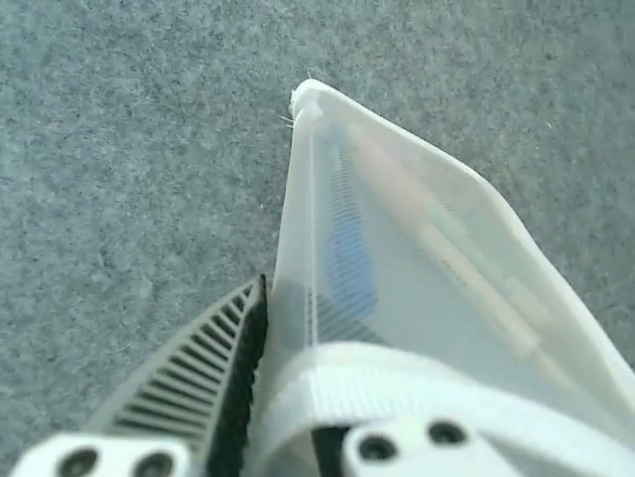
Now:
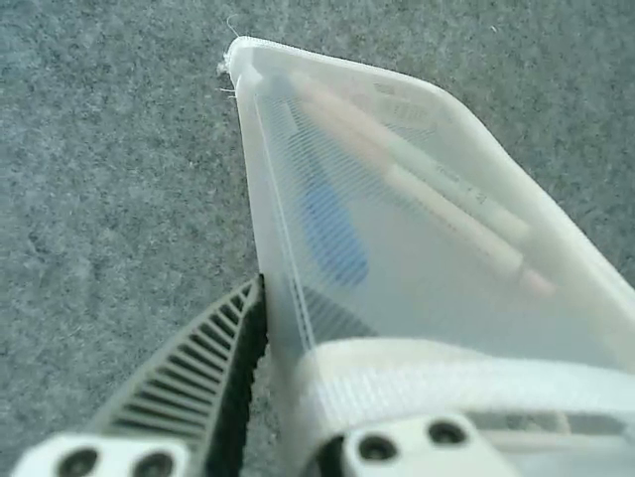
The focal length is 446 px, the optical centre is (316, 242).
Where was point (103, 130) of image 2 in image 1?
[187, 162]
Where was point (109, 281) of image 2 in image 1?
[165, 304]
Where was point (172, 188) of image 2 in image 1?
[239, 225]
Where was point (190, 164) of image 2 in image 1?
[261, 206]
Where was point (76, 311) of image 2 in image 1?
[129, 328]
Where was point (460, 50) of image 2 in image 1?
[517, 140]
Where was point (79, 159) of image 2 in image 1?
[160, 185]
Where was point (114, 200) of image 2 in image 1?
[184, 228]
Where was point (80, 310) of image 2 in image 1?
[133, 328]
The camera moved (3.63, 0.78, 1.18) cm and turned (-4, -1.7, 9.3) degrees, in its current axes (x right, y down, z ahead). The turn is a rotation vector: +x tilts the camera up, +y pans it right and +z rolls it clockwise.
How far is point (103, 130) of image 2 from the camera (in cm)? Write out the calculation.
In image 1: (187, 162)
Lens distortion: small
Without the rotation = (187, 162) rotated by (4, 1.7, -9.3) degrees = (186, 151)
Disparity in x = 186 - 103 = 83 px
Pixels from centre = 186 - 316 = -130 px
Depth = (focal length × move right - pixels from centre × move ahead) / disparity = (446 × 3.63 - (-130) × 1.18) / 83 = (1618.98 - (-153.4)) / 83 = 1772.38 / 83 = 21.4 cm
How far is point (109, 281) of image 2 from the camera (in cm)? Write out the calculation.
In image 1: (165, 304)
Lens distortion: small
Without the rotation = (165, 304) rotated by (4, 1.7, -9.3) degrees = (190, 294)
Disparity in x = 190 - 109 = 81 px
Pixels from centre = 190 - 316 = -126 px
Depth = (focal length × move right - pixels from centre × move ahead) / disparity = (446 × 3.63 - (-126) × 1.18) / 81 = (1618.98 - (-148.68)) / 81 = 1767.66 / 81 = 21.8 cm
